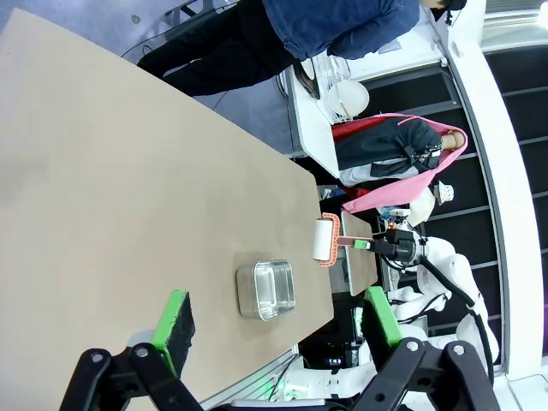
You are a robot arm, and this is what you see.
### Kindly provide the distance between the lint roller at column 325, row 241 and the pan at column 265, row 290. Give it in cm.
19.2 centimeters.

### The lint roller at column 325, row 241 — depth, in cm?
75.1 centimeters.

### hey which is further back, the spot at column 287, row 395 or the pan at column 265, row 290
The spot at column 287, row 395.

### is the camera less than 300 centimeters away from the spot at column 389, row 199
Yes.

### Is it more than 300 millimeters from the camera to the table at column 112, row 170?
Yes.

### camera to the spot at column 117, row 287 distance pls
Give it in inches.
15.1 inches.

